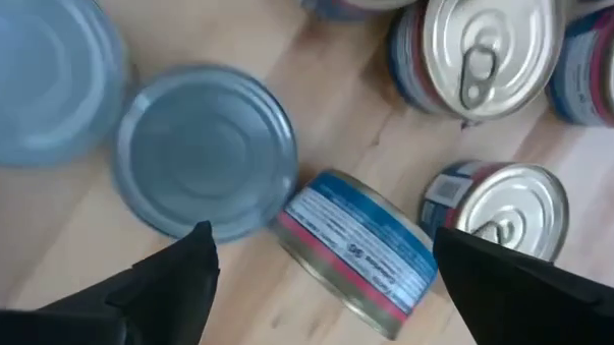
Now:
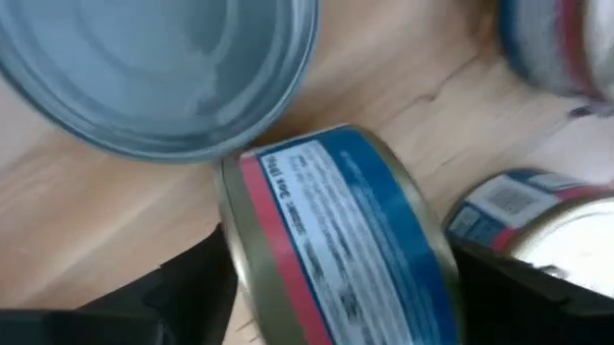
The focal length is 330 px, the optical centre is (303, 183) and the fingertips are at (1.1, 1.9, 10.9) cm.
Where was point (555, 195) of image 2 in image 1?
[471, 179]
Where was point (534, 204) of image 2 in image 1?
[460, 188]
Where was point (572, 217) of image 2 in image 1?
[482, 190]
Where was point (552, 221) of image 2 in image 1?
[472, 196]
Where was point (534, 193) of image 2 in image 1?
[460, 181]
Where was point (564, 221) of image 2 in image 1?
[480, 194]
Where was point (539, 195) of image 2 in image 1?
[463, 181]
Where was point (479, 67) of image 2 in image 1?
[397, 114]
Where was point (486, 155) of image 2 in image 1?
[425, 164]
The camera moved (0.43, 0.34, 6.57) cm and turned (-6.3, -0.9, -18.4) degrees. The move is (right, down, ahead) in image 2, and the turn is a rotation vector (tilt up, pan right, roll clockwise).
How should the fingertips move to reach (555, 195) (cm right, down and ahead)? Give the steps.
Same point in image 1: (471, 179)
Lens distortion: small
Corrected for the turn = (471, 179) rotated by (6.3, 0.9, 18.4) degrees = (476, 198)
Disparity in x = 476 − 555 = -79 px
Pixels from centre = 476 − 303 = 173 px
Depth = (focal length × move right − pixels from centre × move ahead) / disparity = (330 × 0.43 − 173 × 6.57) / (-79) = (141.9 − 1136.61) / (-79) = -994.71 / (-79) = 12.6 cm
Right of the camera = (x − centre x) × depth / focal length = (555 − 303) × 12.6 / 330 = 9.6 cm
Down from the camera = (y − centre y) × depth / focal length = (195 − 183) × 12.6 / 330 = 0.5 cm
From the fingertips = (right, down, depth) − fingertips = (9.6, 0.5, 12.6) − (1.1, 1.9, 10.9) = (8.5, -1.4, 1.7) cm
If I closed now, would that point be between the fingertips? no
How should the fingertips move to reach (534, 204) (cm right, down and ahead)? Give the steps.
Same point in image 1: (460, 188)
Lens distortion: small
Corrected for the turn = (460, 188) rotated by (6.3, 0.9, 18.4) degrees = (462, 203)
Disparity in x = 462 − 534 = -72 px
Pixels from centre = 462 − 303 = 159 px
Depth = (focal length × move right − pixels from centre × move ahead) / disparity = (330 × 0.43 − 159 × 6.57) / (-72) = (141.9 − 1044.63) / (-72) = -902.73 / (-72) = 12.5 cm
Right of the camera = (x − centre x) × depth / focal length = (534 − 303) × 12.5 / 330 = 8.8 cm
Down from the camera = (y − centre y) × depth / focal length = (204 − 183) × 12.5 / 330 = 0.8 cm
From the fingertips = (right, down, depth) − fingertips = (8.8, 0.8, 12.5) − (1.1, 1.9, 10.9) = (7.7, -1.1, 1.6) cm
If I closed now, would that point be between the fingertips? no
